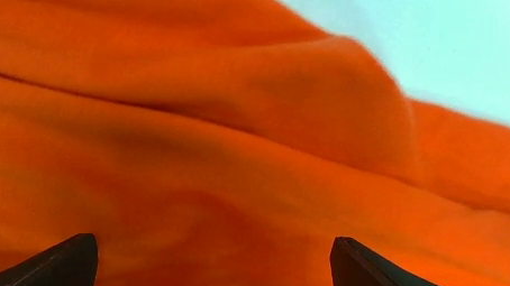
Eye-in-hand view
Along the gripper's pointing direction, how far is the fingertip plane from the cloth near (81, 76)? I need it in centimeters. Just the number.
3.7
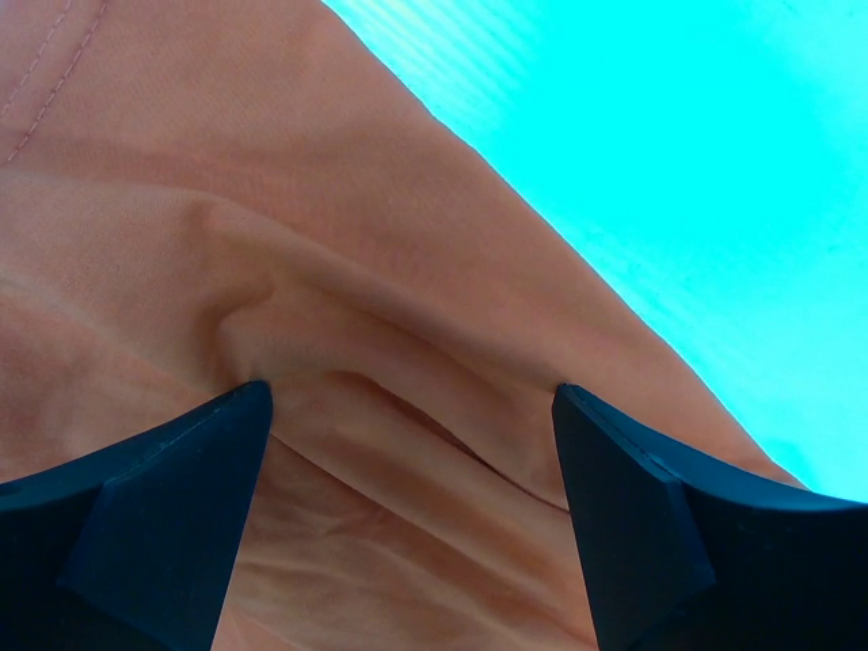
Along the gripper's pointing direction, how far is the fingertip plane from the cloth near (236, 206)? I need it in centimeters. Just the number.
2.6
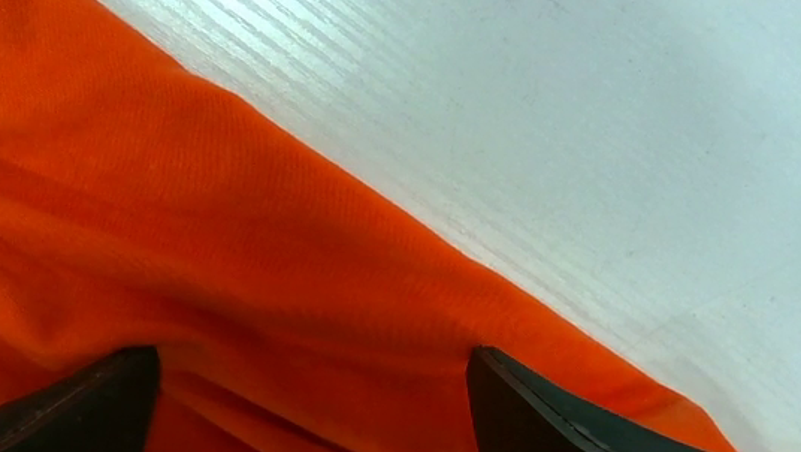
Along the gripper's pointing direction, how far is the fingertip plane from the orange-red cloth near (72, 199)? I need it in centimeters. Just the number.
2.1
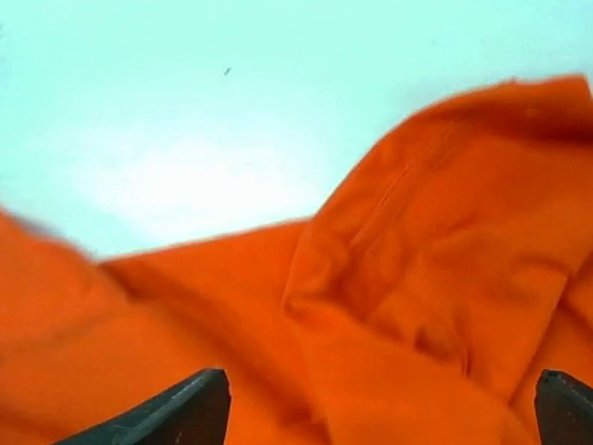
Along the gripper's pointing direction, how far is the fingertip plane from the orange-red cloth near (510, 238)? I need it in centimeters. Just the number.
7.6
